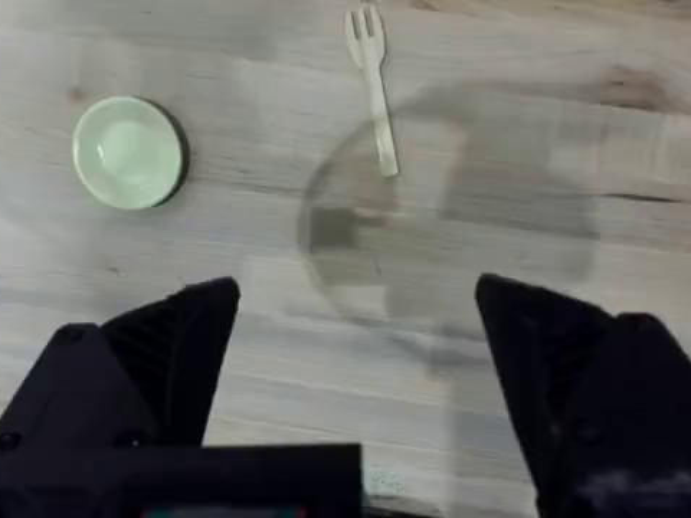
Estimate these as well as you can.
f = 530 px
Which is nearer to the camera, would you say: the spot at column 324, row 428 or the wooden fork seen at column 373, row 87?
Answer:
The wooden fork seen at column 373, row 87.
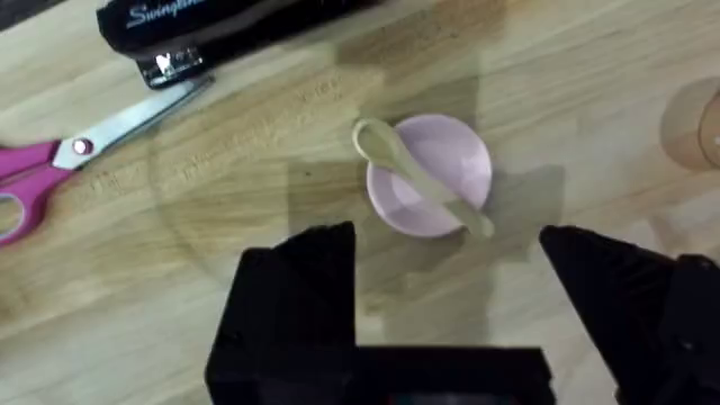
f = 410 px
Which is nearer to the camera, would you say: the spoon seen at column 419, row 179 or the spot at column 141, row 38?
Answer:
The spot at column 141, row 38.
